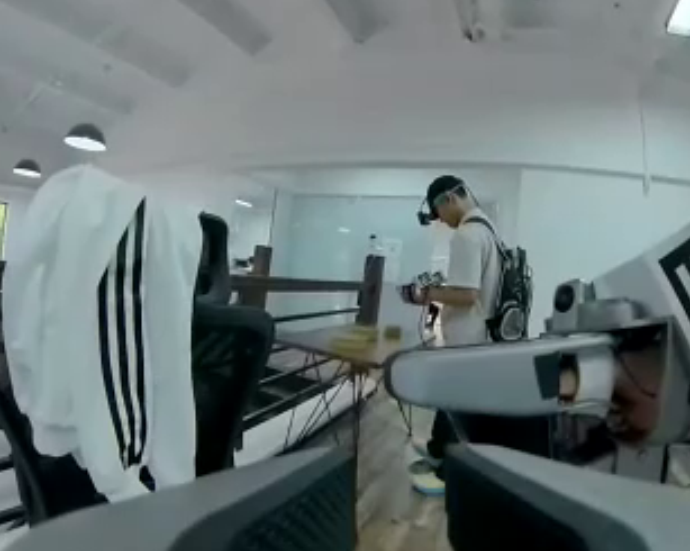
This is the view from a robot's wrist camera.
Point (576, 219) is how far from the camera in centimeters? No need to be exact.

240 centimetres.

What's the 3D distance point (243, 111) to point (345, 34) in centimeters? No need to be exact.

167 centimetres.

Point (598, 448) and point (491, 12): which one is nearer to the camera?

Point (598, 448).

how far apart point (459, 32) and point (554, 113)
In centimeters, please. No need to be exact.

132 centimetres.

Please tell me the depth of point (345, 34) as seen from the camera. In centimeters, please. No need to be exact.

333 centimetres.

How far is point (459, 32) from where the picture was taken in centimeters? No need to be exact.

290 centimetres.

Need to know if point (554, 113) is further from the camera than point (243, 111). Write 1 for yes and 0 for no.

0

